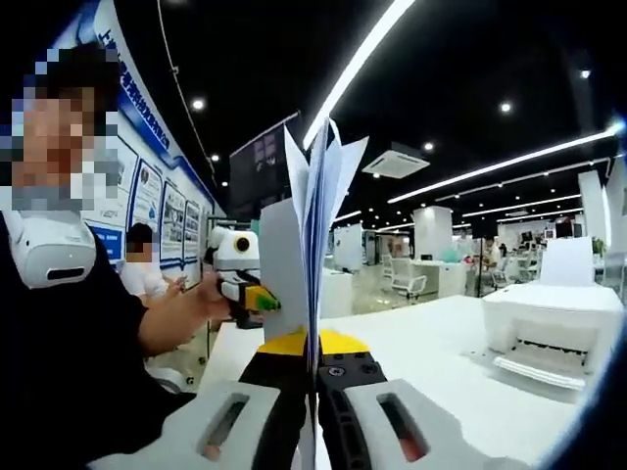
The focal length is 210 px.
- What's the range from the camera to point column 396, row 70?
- Close to 1547 mm.
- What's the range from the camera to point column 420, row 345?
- Close to 448 mm.
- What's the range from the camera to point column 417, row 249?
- Close to 5314 mm.
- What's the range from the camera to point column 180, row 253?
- Close to 2967 mm.
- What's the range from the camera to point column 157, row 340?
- Close to 310 mm.
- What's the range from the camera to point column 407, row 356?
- Close to 401 mm.
